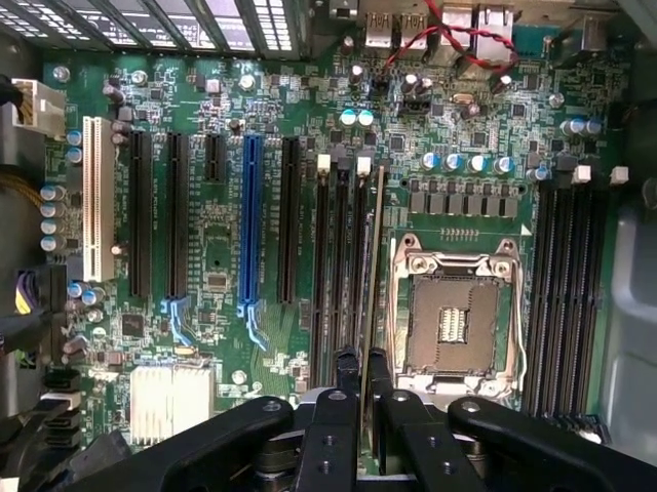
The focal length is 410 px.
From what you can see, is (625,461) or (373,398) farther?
(373,398)

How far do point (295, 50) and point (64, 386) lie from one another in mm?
223

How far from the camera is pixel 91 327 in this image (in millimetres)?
229

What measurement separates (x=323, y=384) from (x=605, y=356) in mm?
166

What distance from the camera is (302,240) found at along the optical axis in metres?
0.226

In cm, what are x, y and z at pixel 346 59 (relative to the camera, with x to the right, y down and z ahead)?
(1.0, -10.4, 21.9)

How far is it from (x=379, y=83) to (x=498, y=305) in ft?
0.455

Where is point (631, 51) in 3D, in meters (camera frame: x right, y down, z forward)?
(0.169, -0.111, 0.222)

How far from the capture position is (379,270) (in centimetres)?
22.3

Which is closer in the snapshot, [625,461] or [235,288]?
[625,461]

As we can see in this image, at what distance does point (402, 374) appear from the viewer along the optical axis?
23.0cm

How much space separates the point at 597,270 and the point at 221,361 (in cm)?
22.0

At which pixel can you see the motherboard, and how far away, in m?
(227, 236), 0.226 m

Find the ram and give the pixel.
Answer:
(375, 267)

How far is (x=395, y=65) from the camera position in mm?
219

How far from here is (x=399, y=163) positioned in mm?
224

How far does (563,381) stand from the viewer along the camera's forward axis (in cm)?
23.2

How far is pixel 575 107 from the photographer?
22.4cm

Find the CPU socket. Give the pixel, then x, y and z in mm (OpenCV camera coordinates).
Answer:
(452,309), at (71, 33, 230)

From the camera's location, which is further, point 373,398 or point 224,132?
point 224,132
